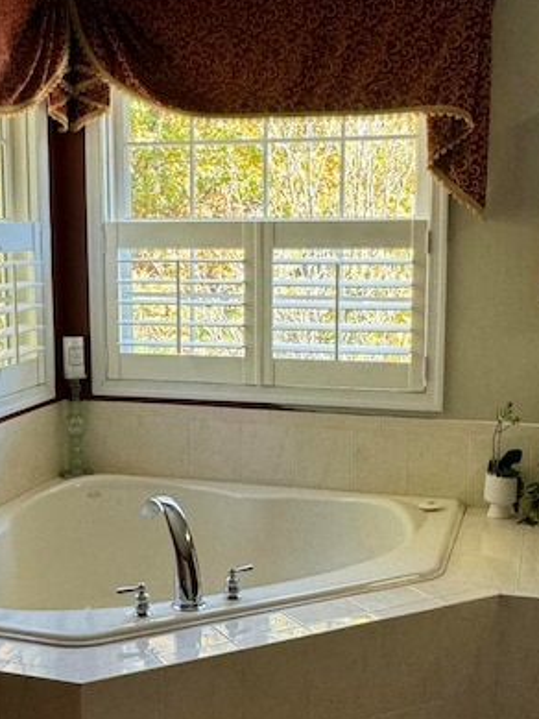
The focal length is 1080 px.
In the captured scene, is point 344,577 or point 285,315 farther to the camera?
point 285,315

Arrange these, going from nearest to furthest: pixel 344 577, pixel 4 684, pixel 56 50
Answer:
pixel 4 684 → pixel 344 577 → pixel 56 50

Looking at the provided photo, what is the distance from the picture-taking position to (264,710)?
256cm

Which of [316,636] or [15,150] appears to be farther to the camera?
[15,150]

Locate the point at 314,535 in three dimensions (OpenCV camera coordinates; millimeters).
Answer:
(150, 592, 3629)

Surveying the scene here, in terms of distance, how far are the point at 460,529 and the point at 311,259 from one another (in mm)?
1027

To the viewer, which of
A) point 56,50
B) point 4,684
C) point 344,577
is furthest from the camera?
point 56,50

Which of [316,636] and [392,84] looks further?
[392,84]

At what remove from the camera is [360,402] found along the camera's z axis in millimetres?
3726

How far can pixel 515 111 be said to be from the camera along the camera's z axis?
11.4ft

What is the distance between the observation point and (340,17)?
347 cm

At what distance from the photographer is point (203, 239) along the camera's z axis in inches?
149

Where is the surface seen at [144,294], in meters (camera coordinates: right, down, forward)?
(-0.45, -0.23, 3.87)

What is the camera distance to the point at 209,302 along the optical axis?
3.82 meters

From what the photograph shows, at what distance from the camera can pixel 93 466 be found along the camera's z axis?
13.0 feet

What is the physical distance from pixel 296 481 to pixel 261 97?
131cm

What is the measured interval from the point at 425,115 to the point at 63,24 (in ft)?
4.07

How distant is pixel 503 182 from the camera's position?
3.52 m

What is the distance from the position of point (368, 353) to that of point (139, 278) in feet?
2.84

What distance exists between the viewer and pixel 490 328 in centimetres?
359

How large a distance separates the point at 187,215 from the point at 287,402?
0.75 meters

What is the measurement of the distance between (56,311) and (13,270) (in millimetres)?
353

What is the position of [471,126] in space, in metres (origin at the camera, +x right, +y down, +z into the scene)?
(0.62, -0.72, 3.40)
